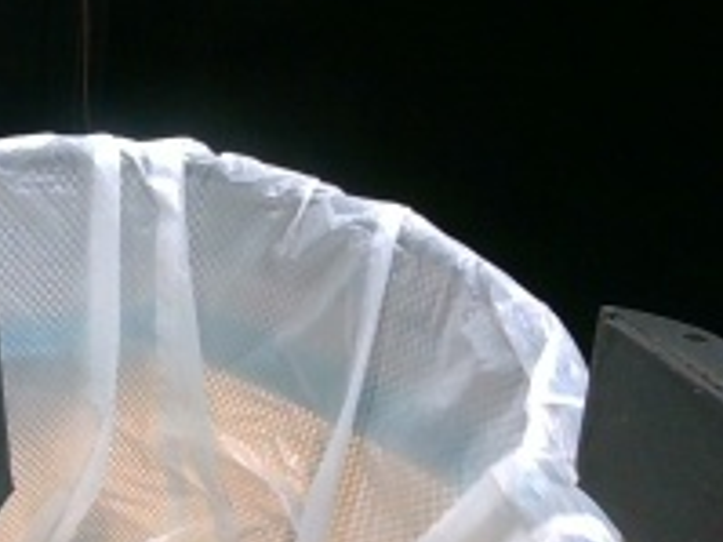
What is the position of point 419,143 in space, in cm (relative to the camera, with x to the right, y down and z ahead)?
(8.7, -20.5, 132.6)

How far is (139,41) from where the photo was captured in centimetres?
150.1

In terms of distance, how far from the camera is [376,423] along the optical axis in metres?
0.292

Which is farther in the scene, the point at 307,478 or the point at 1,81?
the point at 1,81

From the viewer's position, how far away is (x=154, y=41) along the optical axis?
58.62 inches

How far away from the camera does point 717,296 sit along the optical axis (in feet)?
3.885

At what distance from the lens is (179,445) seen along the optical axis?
33.2 centimetres

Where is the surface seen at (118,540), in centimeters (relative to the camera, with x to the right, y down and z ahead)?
(-11.6, 12.9, 35.7)

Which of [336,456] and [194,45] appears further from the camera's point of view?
[194,45]

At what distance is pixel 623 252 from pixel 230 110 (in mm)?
718

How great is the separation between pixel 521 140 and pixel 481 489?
108.5 cm

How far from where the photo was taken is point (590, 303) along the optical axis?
1.272m

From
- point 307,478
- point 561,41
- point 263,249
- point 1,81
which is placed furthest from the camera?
point 1,81

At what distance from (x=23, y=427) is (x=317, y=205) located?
0.511 ft

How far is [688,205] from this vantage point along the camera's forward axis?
116.8 cm

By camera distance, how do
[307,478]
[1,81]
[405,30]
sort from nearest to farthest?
[307,478], [405,30], [1,81]

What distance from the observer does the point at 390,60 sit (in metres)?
1.302

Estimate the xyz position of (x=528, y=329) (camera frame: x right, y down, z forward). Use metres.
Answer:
(0.045, 0.017, 0.233)

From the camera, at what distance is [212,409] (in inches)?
12.83

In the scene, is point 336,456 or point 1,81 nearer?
point 336,456

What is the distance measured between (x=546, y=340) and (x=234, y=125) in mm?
1314

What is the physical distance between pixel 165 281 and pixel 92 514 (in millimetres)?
130

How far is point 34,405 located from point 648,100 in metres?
1.027
